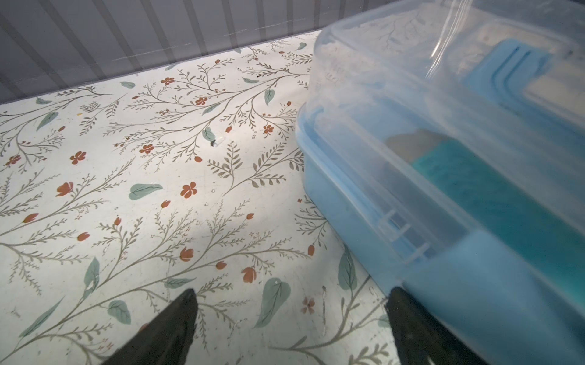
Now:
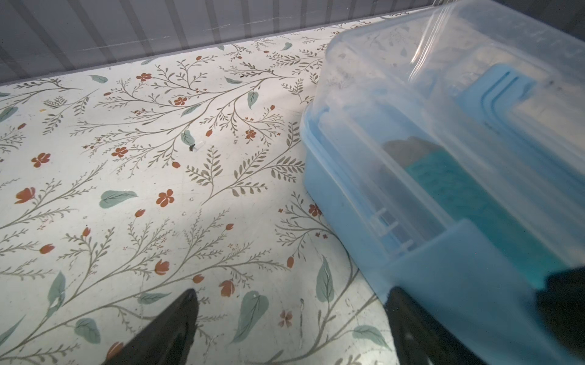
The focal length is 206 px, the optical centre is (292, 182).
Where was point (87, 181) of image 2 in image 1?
[118, 176]
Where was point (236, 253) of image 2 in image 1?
[257, 241]
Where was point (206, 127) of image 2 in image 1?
[225, 124]
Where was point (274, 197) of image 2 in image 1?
[293, 188]
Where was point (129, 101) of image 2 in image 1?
[154, 103]
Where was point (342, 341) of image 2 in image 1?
[366, 329]
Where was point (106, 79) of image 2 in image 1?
[134, 85]
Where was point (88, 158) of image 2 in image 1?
[118, 155]
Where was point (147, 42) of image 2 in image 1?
[170, 50]
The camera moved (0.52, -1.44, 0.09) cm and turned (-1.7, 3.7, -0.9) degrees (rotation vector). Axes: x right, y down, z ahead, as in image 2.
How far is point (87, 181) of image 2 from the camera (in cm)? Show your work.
Same point in image 1: (118, 176)
Lens distortion: small
Without the rotation = (118, 176) rotated by (1.7, -3.7, 0.9) degrees = (94, 166)
Shift in y = 166 - 181 = -15 px
Pixels from centre = 166 - 182 = -16 px
Depth = (focal length · move down - pixels from centre · move ahead) / shift = (206 · (-1.44) - (-16) · 0.09) / (-15) = (-296.64 - (-1.44)) / (-15) = -295.2 / (-15) = 19.7 cm
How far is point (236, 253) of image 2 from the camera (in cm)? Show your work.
Same point in image 1: (257, 241)
Lens distortion: small
Without the rotation = (257, 241) rotated by (1.7, -3.7, 0.9) degrees = (243, 235)
Shift in y = 235 - 253 = -18 px
Pixels from centre = 235 - 182 = 53 px
Depth = (focal length · move down - pixels from centre · move ahead) / shift = (206 · (-1.44) - 53 · 0.09) / (-18) = (-296.64 - 4.77) / (-18) = -301.41 / (-18) = 16.7 cm
